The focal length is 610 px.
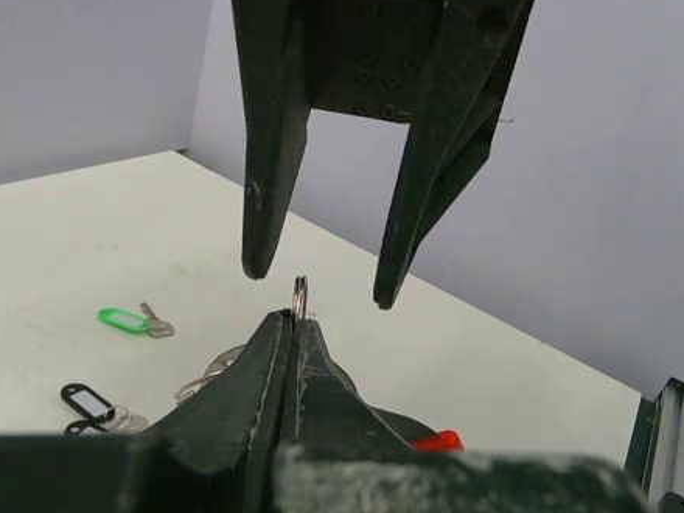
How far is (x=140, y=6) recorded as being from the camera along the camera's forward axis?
758 mm

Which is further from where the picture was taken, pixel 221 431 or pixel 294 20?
pixel 294 20

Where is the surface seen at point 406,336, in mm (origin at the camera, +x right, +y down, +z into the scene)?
(67, 83, 640)

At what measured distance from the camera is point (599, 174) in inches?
26.65

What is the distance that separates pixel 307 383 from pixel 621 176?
65.2 centimetres

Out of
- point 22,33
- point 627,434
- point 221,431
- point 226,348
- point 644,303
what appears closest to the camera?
point 221,431

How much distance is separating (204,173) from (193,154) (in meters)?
0.110

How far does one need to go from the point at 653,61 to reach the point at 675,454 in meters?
0.387

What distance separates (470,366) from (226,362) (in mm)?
251

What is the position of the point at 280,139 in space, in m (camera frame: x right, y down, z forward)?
(-0.018, -0.033, 0.174)

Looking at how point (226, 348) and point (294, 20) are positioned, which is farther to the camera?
point (226, 348)

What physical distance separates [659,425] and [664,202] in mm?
230

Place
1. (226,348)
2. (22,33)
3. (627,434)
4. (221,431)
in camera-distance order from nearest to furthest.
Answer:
(221,431)
(226,348)
(627,434)
(22,33)

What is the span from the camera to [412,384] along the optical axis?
1.880ft

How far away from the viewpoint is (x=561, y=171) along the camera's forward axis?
2.279 feet

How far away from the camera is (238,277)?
0.653 meters

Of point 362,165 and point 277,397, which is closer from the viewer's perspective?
point 277,397

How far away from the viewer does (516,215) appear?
0.733m

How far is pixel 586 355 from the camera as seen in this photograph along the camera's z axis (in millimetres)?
739

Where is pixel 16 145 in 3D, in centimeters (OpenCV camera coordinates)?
(-38.2, -13.0, 69.7)

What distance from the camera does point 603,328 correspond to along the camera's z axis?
72.0 centimetres

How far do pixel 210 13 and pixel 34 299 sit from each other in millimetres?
520

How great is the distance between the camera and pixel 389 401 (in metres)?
0.541
